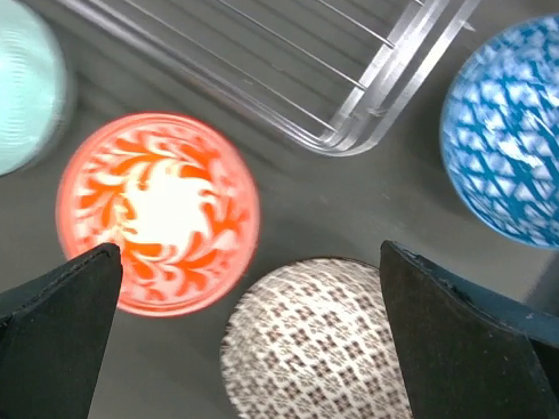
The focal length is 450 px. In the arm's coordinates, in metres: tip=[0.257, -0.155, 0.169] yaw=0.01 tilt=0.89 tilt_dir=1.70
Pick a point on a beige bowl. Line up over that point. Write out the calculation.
Beige bowl: at (312, 375)
Where the gripper would land: (284, 226)
Offset right in the image ≈ 0.019 m
Offset up in the image ≈ -0.074 m
Image right, in the arm's axes = (cos(yaw), sin(yaw)) = (cos(0.01), sin(0.01)) = (1.000, 0.010)
Image up, in the arm's axes = (-sin(yaw), cos(yaw)) = (-0.010, 1.000)
Move = offset right × image right + offset up × image up = 0.019 × (1.000, 0.010) + (-0.074) × (-0.010, 1.000) = (0.020, -0.074) m
Target = tip + move = (0.257, -0.155) + (0.020, -0.074) = (0.277, -0.229) m
Distance to move = √(0.020² + (-0.074)²) = 0.077 m
Lined up before the move (within 0.02 m)? 0.077 ≥ 0.02, so no
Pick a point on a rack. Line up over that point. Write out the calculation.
Rack: at (312, 26)
Where the gripper would land: (284, 226)
Offset right in the image ≈ 0.019 m
Offset up in the image ≈ 0.131 m
Image right, in the arm's axes = (cos(yaw), sin(yaw)) = (cos(0.01), sin(0.01)) = (1.000, 0.010)
Image up, in the arm's axes = (-sin(yaw), cos(yaw)) = (-0.010, 1.000)
Move = offset right × image right + offset up × image up = 0.019 × (1.000, 0.010) + 0.131 × (-0.010, 1.000) = (0.018, 0.131) m
Target = tip + move = (0.257, -0.155) + (0.018, 0.131) = (0.275, -0.024) m
Distance to move = √(0.018² + 0.131²) = 0.132 m
Lined up before the move (within 0.02 m)? 0.132 ≥ 0.02, so no
